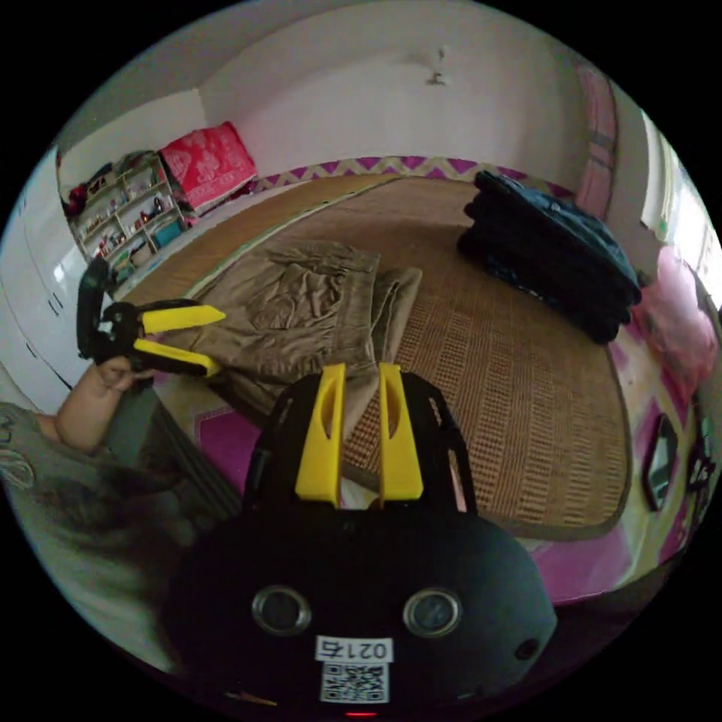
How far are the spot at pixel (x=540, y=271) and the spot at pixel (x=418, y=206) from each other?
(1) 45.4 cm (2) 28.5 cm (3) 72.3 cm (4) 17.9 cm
(3) 72.3 cm

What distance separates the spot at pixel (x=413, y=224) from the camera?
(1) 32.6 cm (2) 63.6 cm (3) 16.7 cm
(2) 63.6 cm

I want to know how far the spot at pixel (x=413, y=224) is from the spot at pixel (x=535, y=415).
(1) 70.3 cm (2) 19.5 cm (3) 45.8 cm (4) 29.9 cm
(1) 70.3 cm

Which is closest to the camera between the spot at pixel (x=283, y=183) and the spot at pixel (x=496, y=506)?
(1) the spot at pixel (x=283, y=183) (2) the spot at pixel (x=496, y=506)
(2) the spot at pixel (x=496, y=506)

